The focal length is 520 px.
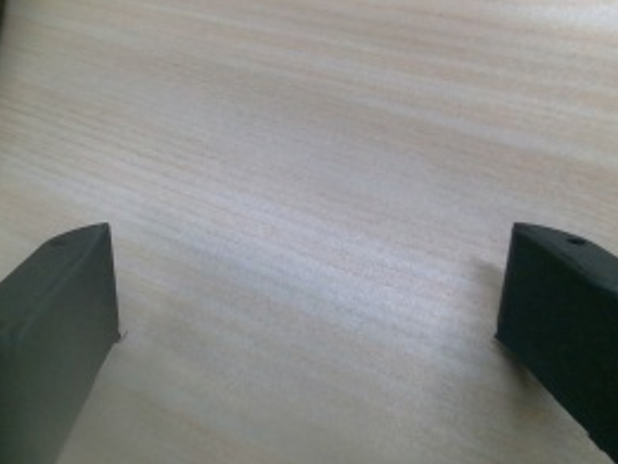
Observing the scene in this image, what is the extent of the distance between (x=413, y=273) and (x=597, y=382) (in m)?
0.046

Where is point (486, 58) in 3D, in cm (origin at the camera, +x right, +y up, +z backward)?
(4.4, 4.4, -13.2)

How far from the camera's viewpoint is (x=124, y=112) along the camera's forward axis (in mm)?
130

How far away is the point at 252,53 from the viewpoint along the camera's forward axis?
13.5cm

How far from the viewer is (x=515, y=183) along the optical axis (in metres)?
0.121

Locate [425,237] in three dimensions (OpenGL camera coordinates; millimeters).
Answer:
(25, -1, -117)

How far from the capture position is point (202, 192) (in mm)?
122

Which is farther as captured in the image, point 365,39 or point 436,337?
point 365,39

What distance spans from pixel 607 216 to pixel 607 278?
0.052m

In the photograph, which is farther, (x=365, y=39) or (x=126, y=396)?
(x=365, y=39)

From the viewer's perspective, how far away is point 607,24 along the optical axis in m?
0.135

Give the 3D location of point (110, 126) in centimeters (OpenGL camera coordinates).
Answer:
(-5.2, 2.7, -12.9)

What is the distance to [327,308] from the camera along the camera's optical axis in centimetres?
11.2

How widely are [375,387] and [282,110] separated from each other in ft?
0.226

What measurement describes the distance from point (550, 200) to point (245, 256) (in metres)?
0.069

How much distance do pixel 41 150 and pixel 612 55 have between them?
145mm

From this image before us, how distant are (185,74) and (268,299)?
64mm

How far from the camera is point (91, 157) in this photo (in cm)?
12.6

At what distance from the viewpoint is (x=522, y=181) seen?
0.121m

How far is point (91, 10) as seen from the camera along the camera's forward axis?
141mm

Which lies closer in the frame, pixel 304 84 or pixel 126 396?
pixel 126 396
